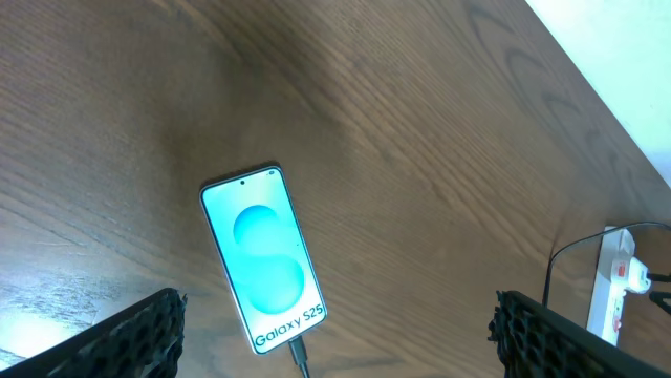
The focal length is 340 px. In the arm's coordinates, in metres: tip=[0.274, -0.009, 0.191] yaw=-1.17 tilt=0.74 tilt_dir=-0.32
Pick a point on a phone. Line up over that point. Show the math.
Phone: at (245, 201)
Spot straight below the gripper: (203, 248)
Error right in the picture ≈ 0.030 m
Error up in the picture ≈ 0.037 m
Picture right, in the arm's axes = (cos(yaw), sin(yaw)) = (cos(-1.17), sin(-1.17)) = (0.390, -0.921)
Picture up, in the arm's axes = (-sin(yaw), cos(yaw)) = (0.921, 0.390)
Move = error right * picture right + error up * picture up = 0.030 * (0.390, -0.921) + 0.037 * (0.921, 0.390) = (0.046, -0.013) m
Goal = tip + move = (0.274, -0.009) + (0.046, -0.013) = (0.320, -0.022) m
Length of the move = sqrt(0.046^2 + (-0.013)^2) = 0.048 m
Already lined up (within 0.02 m)? 0.048 >= 0.02, so no
